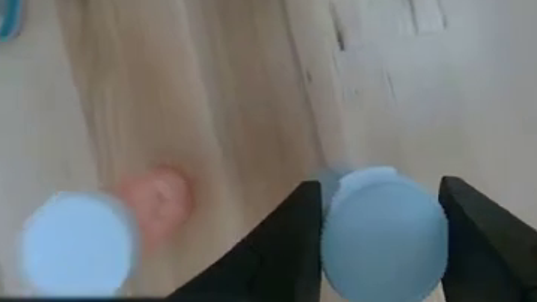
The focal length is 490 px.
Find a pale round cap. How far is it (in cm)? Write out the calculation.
Pixel: (81, 245)
Edges: (21, 245), (136, 245)
Size in the image = 136 - 21 = 115 px
Actual size: about 2.6 cm
Depth = focal length * actual size / size in the image = 490 * 2.6 / 115 = 11.1 cm
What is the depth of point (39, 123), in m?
0.172
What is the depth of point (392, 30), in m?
0.173
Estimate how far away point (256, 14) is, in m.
0.173
